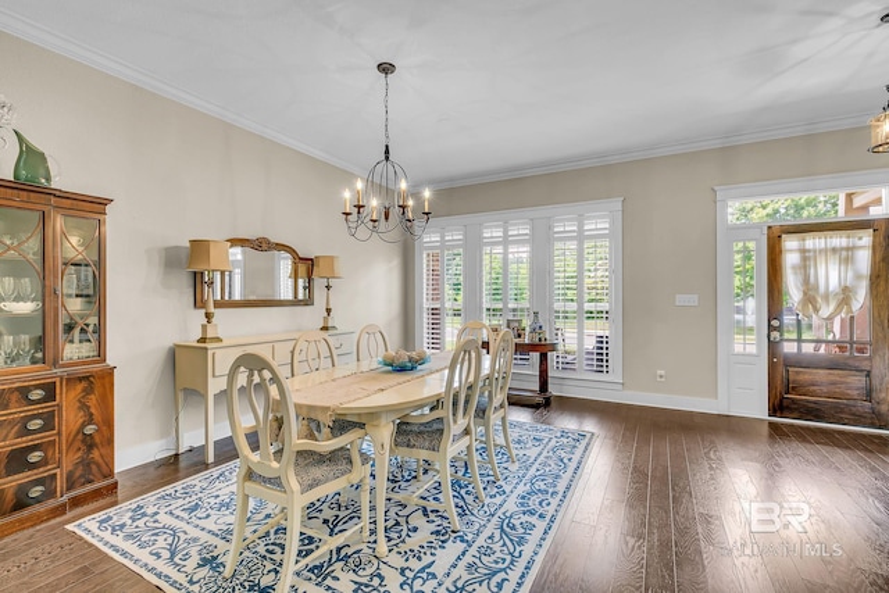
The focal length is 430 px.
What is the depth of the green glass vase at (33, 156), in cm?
248.2
